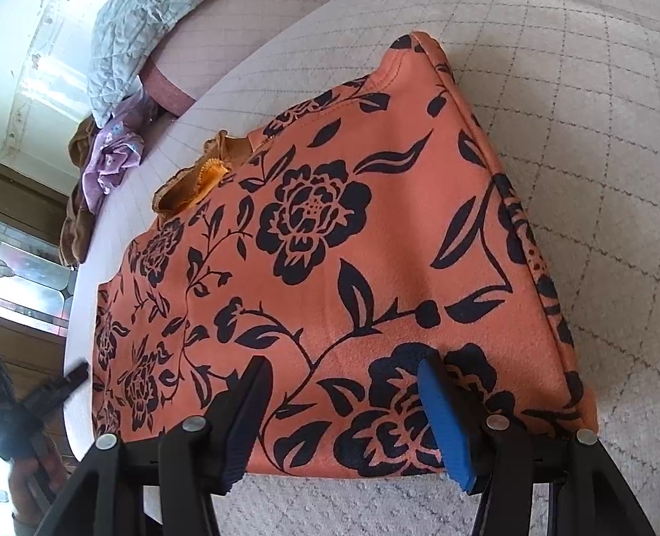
Kindly provide the distance between the spot at [362, 336] and the garment near [337, 223]. (Unit: millimeters) Answer in JSON. -> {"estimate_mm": 56}
Is the separation between the garment near [337, 223] and the camera under 300 mm? Answer in JSON. -> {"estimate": true}
Compute the depth of the spot at [344, 266] in camera coordinates. (Unit: millimeters) Answer in JSON. -> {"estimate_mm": 139}
Along the viewing direction, how far away is the spot at [420, 225] (millimeters)? Answer in JSON. -> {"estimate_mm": 125}
How much more remote from the camera is the spot at [362, 336] than the spot at [504, 445] (millimeters)? Answer in JSON. -> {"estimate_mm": 62}
If I'm looking through this camera, how far away is the spot at [160, 382] (millimeters)? Answer in JSON. -> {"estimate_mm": 207}
Depth to the spot at [294, 328], please. (Unit: millimeters) Answer in JSON. -> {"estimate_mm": 145}
Tell me the distance from the viewpoint to the spot at [271, 462]. (Unit: millimeters) Answer in JSON. -> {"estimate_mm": 125}
